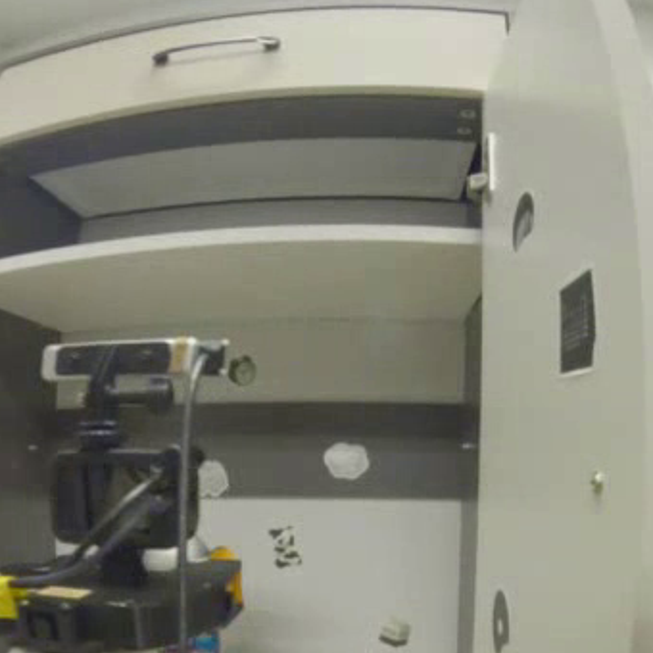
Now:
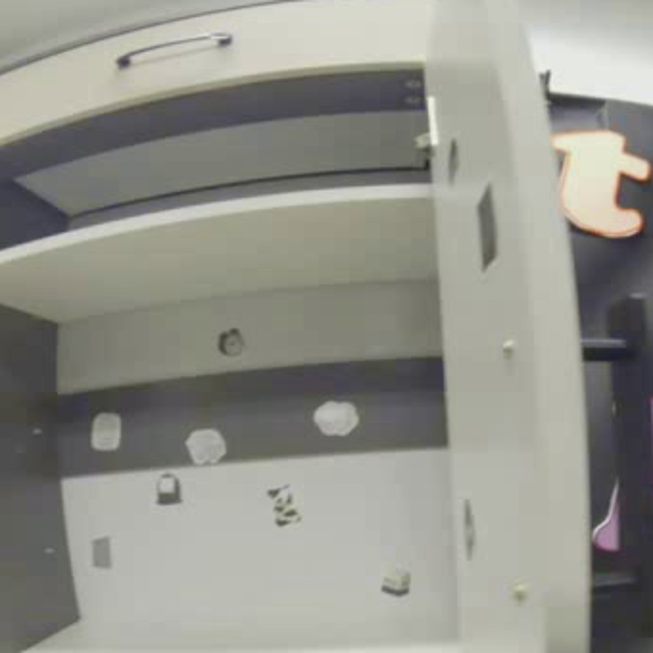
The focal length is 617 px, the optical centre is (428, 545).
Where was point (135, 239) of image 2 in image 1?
[155, 258]
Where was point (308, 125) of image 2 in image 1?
[348, 147]
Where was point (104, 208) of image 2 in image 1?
[120, 213]
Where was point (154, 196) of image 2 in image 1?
[175, 206]
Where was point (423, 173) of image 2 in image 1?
[466, 209]
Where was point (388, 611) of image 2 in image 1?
out of view
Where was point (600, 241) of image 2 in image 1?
hidden
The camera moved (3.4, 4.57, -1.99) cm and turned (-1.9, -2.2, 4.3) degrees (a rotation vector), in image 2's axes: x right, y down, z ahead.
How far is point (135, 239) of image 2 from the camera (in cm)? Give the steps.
Same point in image 1: (155, 258)
Lens distortion: too large to triangulate
Estimated depth: about 45.6 cm
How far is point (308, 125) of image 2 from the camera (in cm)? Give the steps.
Same point in image 1: (348, 147)
Lens distortion: too large to triangulate
Estimated depth: about 52.3 cm
